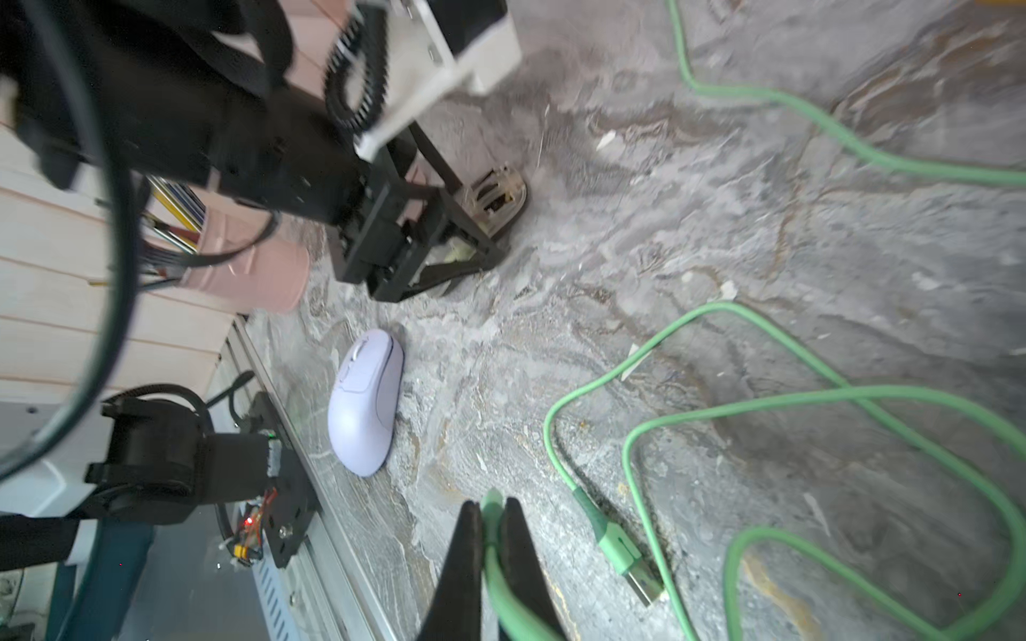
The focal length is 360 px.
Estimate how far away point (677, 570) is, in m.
0.156
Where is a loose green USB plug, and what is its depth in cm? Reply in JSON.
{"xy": [627, 555], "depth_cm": 16.2}
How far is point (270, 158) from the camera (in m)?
0.157
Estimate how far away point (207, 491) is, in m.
0.309
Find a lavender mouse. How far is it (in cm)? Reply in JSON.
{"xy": [364, 405], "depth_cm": 27.4}
